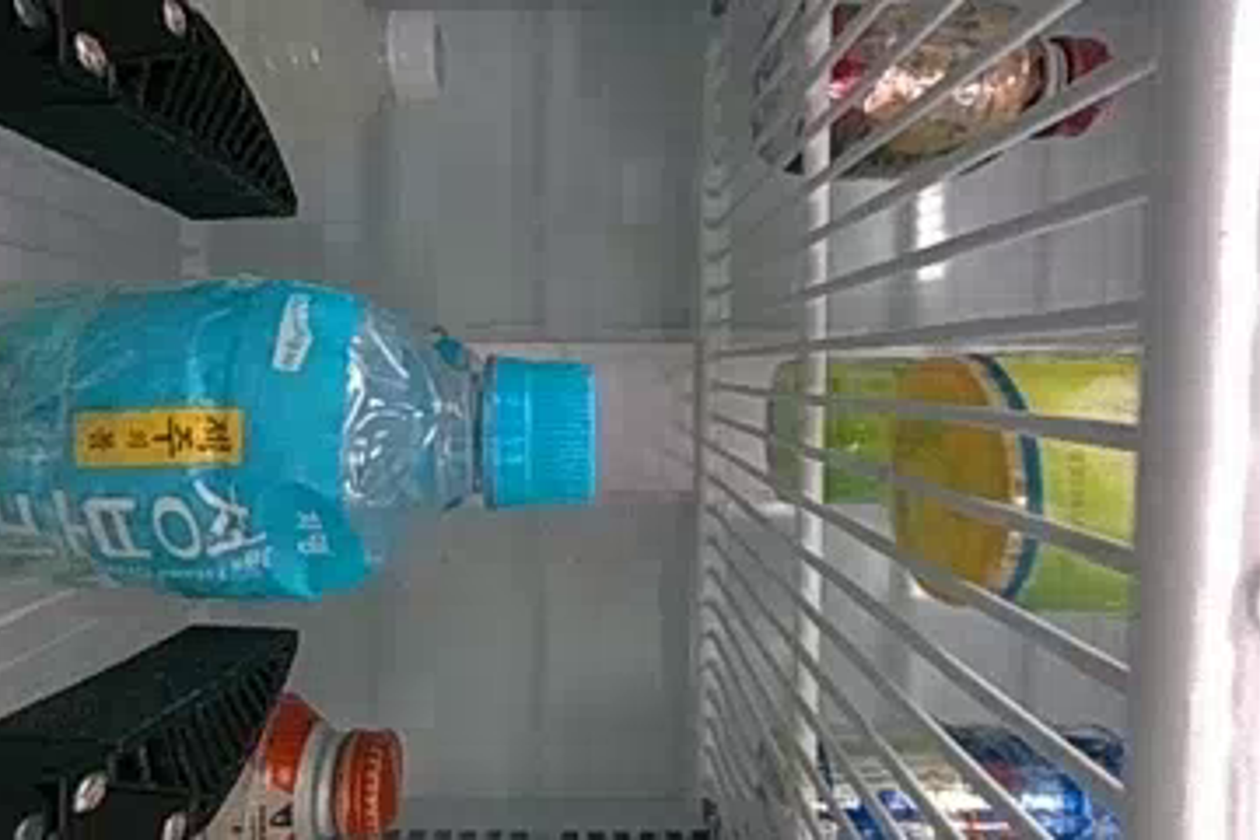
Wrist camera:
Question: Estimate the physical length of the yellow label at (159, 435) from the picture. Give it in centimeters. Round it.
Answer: 3 centimeters

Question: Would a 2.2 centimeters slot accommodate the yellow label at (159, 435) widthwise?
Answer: yes

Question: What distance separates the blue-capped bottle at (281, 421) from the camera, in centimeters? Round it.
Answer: 13 centimeters

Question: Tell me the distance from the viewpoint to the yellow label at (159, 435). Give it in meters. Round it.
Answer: 0.13 meters

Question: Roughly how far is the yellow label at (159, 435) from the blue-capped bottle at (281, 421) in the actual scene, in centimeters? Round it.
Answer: 2 centimeters

